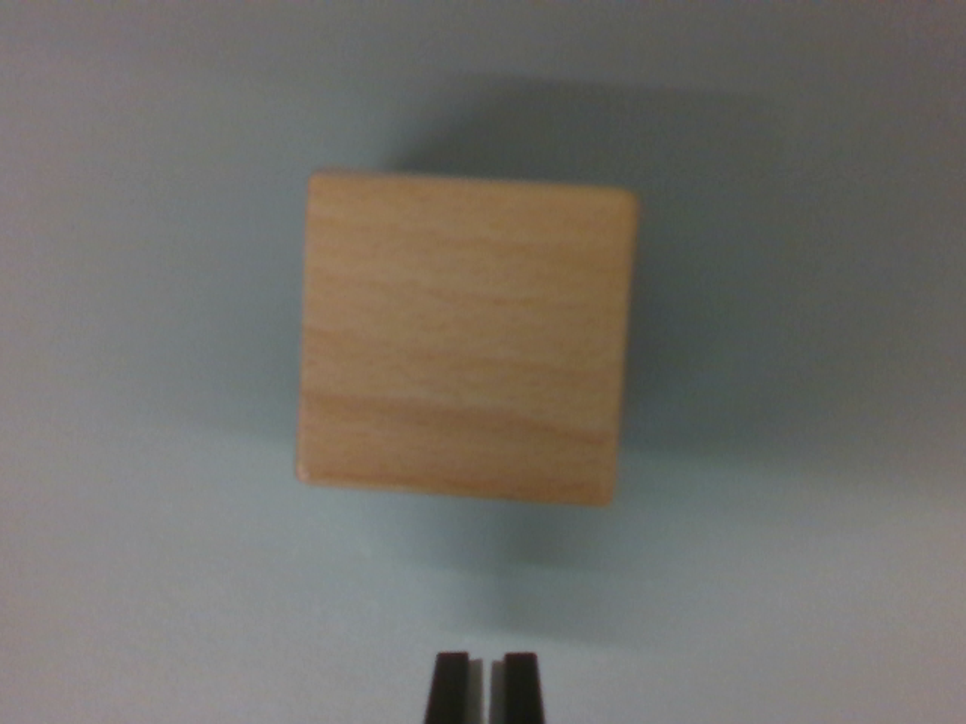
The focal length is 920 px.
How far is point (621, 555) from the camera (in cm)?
17.0
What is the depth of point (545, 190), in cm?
12.3
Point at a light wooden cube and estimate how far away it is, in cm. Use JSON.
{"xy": [464, 315], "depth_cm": 12.5}
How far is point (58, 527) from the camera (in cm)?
17.3
